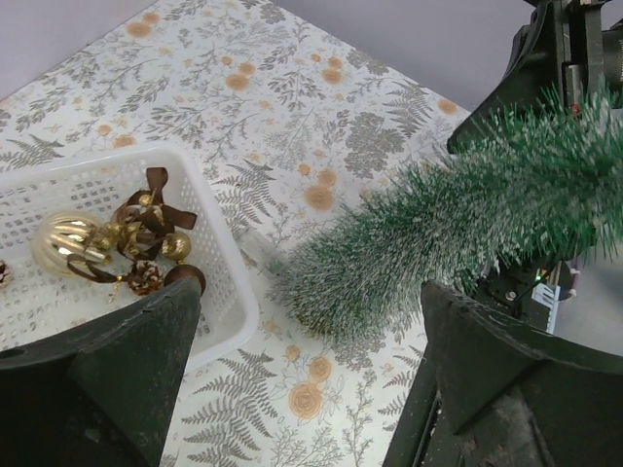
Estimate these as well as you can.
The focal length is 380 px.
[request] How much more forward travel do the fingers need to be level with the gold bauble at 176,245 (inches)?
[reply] 8.2 in
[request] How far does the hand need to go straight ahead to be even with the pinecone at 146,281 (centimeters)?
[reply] 15.7 cm
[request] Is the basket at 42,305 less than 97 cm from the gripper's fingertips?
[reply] yes
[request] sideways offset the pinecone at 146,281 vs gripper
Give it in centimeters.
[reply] left by 18.9 cm
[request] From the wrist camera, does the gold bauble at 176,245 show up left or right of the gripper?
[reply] left
